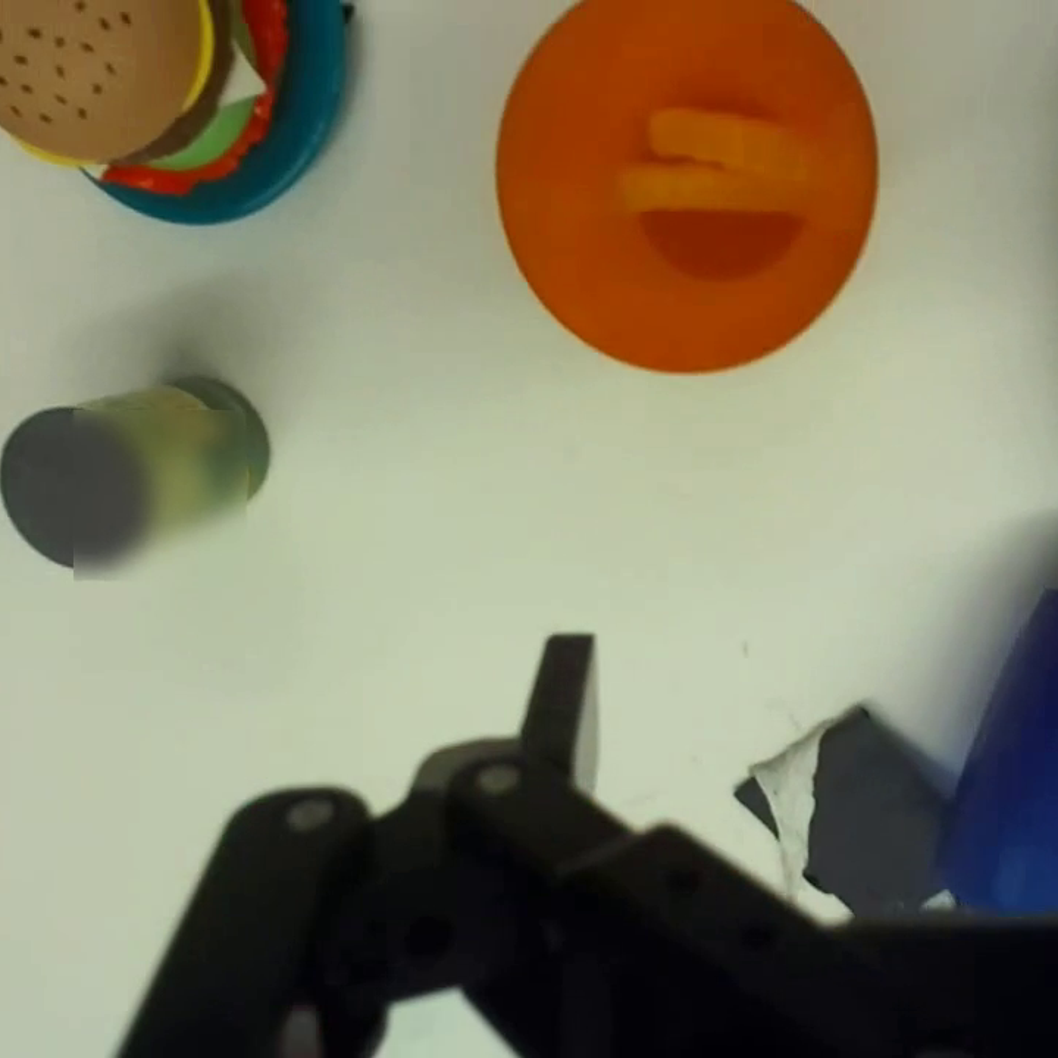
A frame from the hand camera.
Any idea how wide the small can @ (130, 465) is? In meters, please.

That'd be about 0.041 meters.

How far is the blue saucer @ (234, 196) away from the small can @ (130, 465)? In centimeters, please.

Just about 8.3 centimeters.

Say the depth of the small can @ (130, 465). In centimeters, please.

Estimated at 27.7 centimeters.

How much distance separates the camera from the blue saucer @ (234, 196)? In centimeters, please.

30.3 centimeters or so.

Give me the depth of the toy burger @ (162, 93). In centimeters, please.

Approximately 25.7 centimeters.

